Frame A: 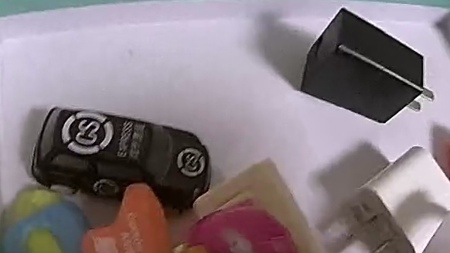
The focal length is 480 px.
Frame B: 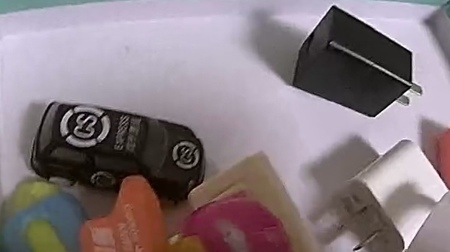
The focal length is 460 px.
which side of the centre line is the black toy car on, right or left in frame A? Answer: left
